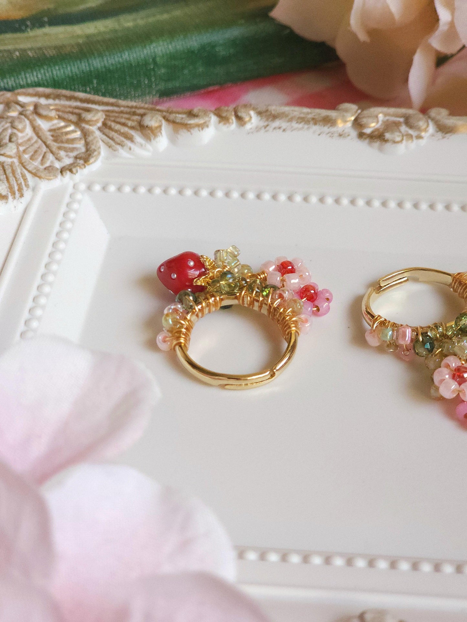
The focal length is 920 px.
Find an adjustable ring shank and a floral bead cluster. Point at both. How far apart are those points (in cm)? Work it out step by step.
Adjustable ring shank: pixel (239, 377), depth ≈ 13.9 cm
Floral bead cluster: pixel (235, 281), depth ≈ 15.2 cm
Difference across the image ≈ 1.5 cm
Depth difference = 15.2 - 13.9 = 1.3 cm
Total distance = √(difference across the image² + depth difference²) = √(1.5² + 1.3²) = 2.0 cm
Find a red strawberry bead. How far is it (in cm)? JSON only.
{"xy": [182, 272], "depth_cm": 14.9}
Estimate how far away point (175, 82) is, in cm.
19.0
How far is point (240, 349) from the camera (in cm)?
14.8
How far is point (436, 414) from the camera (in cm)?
13.8
